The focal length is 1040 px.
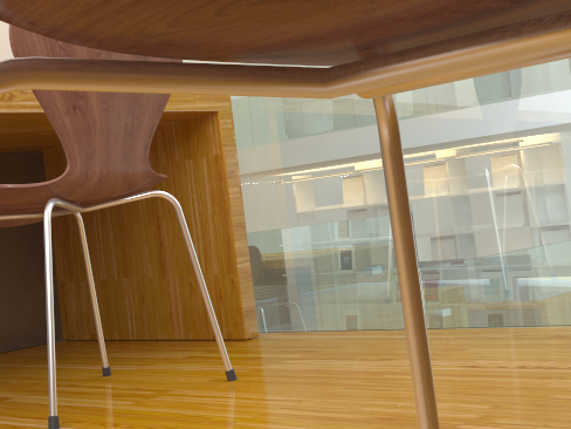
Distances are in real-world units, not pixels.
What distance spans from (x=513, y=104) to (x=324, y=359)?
66 cm

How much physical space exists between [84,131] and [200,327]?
98cm

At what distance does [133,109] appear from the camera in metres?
1.82

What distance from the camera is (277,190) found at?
8.47ft

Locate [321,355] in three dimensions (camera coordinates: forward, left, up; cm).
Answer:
(213, -7, -28)

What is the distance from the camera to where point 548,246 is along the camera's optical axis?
219cm

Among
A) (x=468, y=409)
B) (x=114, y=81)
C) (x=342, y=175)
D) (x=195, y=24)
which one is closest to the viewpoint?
(x=195, y=24)

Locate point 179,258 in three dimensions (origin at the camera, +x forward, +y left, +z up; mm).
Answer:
(2650, 271, -112)

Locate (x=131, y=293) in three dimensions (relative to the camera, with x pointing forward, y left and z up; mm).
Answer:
(2779, 414, -213)

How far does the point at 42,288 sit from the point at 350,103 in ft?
3.60

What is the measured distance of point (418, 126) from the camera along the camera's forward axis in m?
2.34

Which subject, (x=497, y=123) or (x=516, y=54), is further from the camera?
(x=497, y=123)

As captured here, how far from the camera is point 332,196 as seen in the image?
249cm

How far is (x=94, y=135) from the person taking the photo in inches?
69.2

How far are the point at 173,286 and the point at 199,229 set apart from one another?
0.60ft

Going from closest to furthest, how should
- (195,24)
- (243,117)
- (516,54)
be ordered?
(195,24) → (516,54) → (243,117)

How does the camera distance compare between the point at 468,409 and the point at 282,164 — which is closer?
the point at 468,409

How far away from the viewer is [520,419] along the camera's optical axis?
4.47 feet

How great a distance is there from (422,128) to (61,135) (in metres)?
0.93

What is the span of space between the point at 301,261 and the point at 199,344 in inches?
12.6

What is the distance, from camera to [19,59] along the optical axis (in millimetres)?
367

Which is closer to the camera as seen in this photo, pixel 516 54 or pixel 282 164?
pixel 516 54

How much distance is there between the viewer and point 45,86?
0.37 metres
